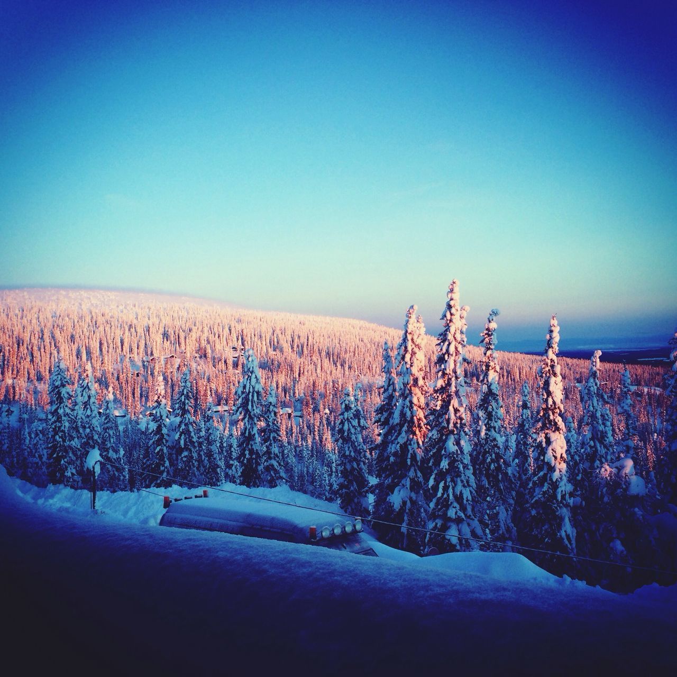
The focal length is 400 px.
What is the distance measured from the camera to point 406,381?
23.1 m

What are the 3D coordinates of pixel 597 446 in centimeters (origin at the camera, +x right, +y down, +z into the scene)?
(1707, 708, 2664)

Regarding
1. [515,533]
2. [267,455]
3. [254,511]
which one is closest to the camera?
[254,511]

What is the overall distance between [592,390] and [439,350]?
13.3 m

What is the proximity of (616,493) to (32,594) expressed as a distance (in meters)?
23.7

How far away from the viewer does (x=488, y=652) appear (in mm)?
2205

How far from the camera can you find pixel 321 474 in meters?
75.3

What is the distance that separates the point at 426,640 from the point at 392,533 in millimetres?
22599

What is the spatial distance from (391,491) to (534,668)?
76.8 ft

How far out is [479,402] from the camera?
85.5 ft

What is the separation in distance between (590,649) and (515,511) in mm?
31850

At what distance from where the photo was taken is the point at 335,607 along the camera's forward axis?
2574 mm

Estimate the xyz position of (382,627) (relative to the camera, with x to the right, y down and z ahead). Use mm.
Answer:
(260, 1719, 2412)

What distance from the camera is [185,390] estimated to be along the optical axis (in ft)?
132

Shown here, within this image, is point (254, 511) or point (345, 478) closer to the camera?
point (254, 511)

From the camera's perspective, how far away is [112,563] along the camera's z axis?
320cm

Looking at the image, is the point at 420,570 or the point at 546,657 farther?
the point at 420,570

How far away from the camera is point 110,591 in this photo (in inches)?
113

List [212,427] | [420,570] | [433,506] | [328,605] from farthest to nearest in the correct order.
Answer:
[212,427]
[433,506]
[420,570]
[328,605]

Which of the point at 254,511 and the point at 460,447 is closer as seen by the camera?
the point at 254,511

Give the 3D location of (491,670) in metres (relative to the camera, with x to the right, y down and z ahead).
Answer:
(0.80, 1.73, 2.11)

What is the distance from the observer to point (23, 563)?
10.6 ft

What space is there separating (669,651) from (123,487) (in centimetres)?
4761
